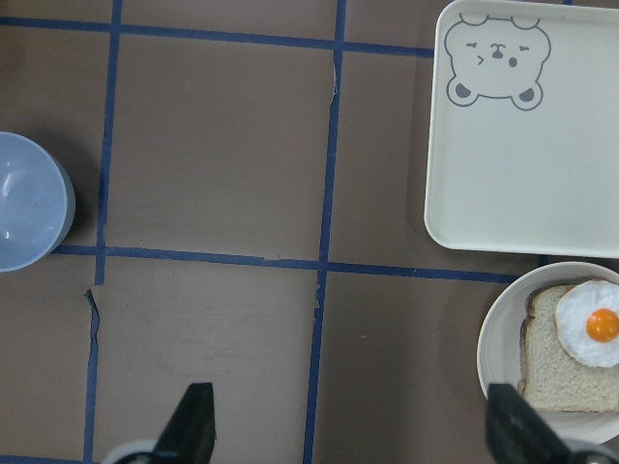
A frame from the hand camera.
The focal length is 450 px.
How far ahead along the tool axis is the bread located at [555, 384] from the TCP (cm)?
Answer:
30 centimetres
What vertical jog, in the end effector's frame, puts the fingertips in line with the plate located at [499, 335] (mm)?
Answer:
Down: 88 millimetres
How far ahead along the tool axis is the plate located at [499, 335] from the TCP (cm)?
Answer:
32 centimetres
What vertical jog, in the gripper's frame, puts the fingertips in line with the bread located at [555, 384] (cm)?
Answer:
Down: 14 centimetres
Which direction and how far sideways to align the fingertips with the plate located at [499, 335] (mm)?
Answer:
Right: 191 millimetres
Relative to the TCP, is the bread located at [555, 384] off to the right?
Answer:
Yes
